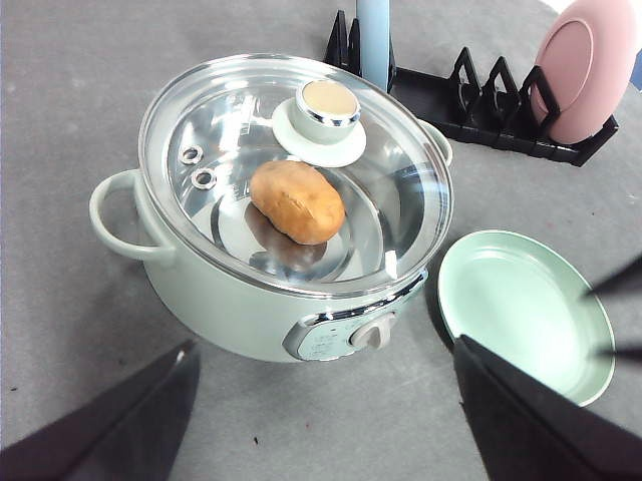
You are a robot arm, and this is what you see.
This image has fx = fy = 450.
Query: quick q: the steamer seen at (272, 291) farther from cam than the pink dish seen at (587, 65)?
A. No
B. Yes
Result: A.
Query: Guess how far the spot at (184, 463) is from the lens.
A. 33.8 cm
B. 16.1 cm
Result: A.
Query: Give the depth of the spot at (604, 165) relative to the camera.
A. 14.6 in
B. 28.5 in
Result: B.
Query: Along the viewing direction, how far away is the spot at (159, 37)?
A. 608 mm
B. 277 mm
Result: A.
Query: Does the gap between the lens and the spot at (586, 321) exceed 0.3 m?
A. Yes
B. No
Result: A.
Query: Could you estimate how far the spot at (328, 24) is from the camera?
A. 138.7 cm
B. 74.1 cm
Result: B.
